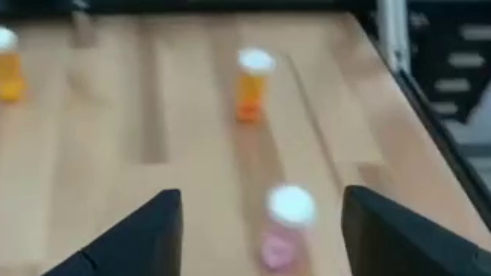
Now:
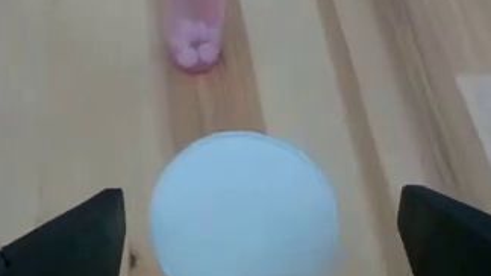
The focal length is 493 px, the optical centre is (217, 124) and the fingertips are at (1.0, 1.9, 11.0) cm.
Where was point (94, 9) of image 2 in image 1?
[207, 226]
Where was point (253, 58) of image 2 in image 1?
[311, 260]
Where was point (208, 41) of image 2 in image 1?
[285, 251]
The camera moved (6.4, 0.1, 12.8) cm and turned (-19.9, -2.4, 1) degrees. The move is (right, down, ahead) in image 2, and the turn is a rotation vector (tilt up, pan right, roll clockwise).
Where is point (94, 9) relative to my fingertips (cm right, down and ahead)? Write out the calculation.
Match in image 1: (207, 226)
Lens distortion: small
With the camera's turn undone = (207, 226) rotated by (19.9, 2.4, -1) degrees = (228, 53)
Disparity in x = 228 − 94 = 134 px
Pixels from centre = 228 − 217 = 11 px
Depth = (focal length × move right − pixels from centre × move ahead) / disparity = (493 × 6.4 − 11 × 12.8) / 134 = (3155.2 − 140.8) / 134 = 3014.4 / 134 = 22.5 cm
Right of the camera = (x − centre x) × depth / focal length = (94 − 217) × 22.5 / 493 = -5.6 cm
Down from the camera = (y − centre y) × depth / focal length = (9 − 124) × 22.5 / 493 = -5.2 cm
From the fingertips = (right, down, depth) − fingertips = (-5.6, -5.2, 22.5) − (1.0, 1.9, 11.0) = (-6.6, -7.1, 11.5) cm
Between the fingers? no
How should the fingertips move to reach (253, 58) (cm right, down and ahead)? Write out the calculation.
Match in image 1: (311, 260)
Lens distortion: small
With the camera's turn undone = (311, 260) rotated by (19.9, 2.4, -1) degrees = (330, 84)
Disparity in x = 330 − 253 = 77 px
Pixels from centre = 330 − 217 = 113 px
Depth = (focal length × move right − pixels from centre × move ahead) / disparity = (493 × 6.4 − 113 × 12.8) / 77 = (3155.2 − 1446.4) / 77 = 1708.8 / 77 = 22.2 cm
Right of the camera = (x − centre x) × depth / focal length = (253 − 217) × 22.2 / 493 = 1.6 cm
Down from the camera = (y − centre y) × depth / focal length = (58 − 124) × 22.2 / 493 = -3.0 cm
From the fingertips = (right, down, depth) − fingertips = (1.6, -3.0, 22.2) − (1.0, 1.9, 11.0) = (0.6, -4.9, 11.2) cm
Between the fingers? no
